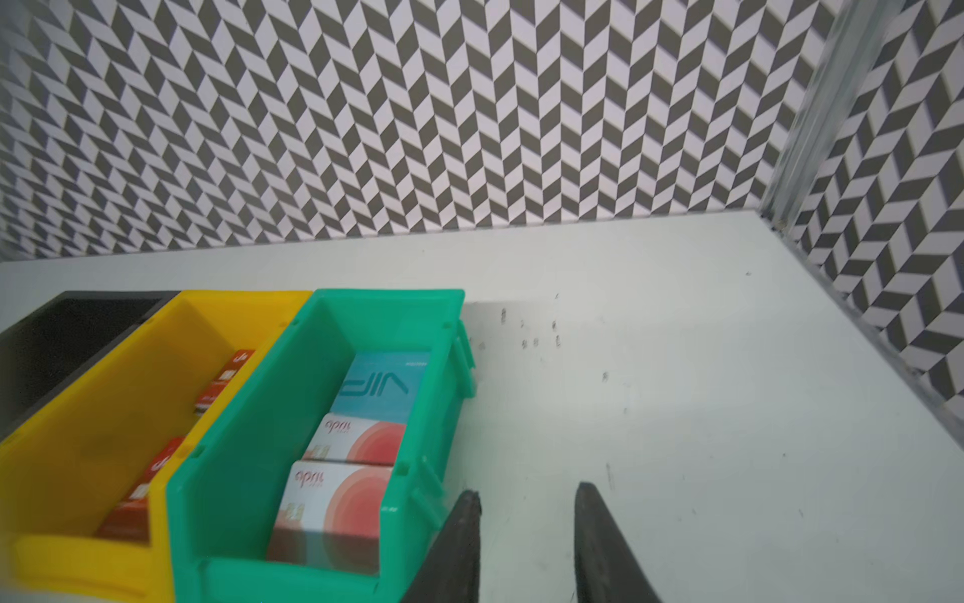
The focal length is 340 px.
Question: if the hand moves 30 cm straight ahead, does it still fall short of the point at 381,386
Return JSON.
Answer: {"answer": false}

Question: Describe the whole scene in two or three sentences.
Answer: Open bins in black, yellow and green stand side by side on the left of a pale work surface, and red-and-white items are visible inside the yellow and green ones. The right side of the surface is mostly empty apart from small marks, and two dark gripper tips reach in from the bottom edge. Walls with a black, white and grey geometric pattern rise behind and to the right.

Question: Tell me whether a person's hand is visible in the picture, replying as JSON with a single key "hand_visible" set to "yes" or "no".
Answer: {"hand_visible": "no"}

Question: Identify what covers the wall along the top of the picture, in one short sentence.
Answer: It is a black, white and grey geometric pattern of slanted checks.

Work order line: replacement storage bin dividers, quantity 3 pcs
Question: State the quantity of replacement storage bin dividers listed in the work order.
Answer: 3 pcs

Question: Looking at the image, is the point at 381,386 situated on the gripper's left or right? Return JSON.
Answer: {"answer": "left"}

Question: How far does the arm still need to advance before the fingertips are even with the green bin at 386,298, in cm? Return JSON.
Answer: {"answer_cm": 16.1}

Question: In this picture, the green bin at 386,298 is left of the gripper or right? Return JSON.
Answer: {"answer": "left"}

